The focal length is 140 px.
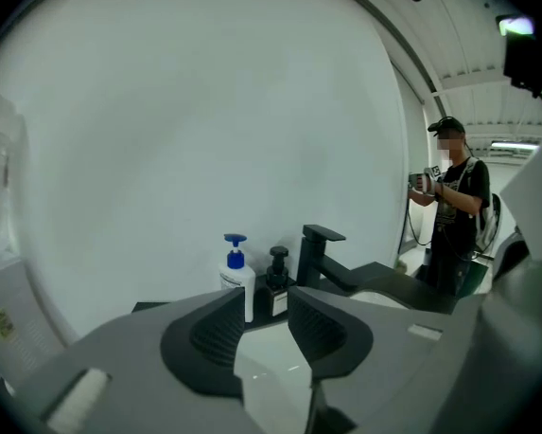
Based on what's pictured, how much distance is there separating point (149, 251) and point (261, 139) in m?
0.32

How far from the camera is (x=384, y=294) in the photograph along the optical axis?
313 mm

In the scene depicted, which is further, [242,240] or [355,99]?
[355,99]

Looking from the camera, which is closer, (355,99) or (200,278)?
(200,278)

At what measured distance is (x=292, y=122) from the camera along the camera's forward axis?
300 mm

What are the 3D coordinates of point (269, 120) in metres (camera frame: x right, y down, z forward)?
(-0.003, -0.210, 0.279)

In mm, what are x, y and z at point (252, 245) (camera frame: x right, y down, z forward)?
(-42, 64, 308)

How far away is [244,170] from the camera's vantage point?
27.7 centimetres

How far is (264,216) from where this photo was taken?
0.31m

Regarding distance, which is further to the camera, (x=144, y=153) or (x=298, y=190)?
(x=298, y=190)

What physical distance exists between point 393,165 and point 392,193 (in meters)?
0.12

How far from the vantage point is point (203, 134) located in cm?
23.6

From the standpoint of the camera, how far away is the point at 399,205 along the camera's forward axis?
56.3cm

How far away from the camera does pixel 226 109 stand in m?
0.24

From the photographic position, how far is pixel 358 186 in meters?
0.42

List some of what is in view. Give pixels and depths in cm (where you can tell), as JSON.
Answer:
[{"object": "dark bottle", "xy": [277, 280], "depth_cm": 26.3}, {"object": "white bottle", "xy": [239, 277], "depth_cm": 22.2}, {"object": "person", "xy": [451, 207]}]

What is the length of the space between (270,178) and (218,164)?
4.29 inches

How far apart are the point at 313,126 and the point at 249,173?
0.696ft
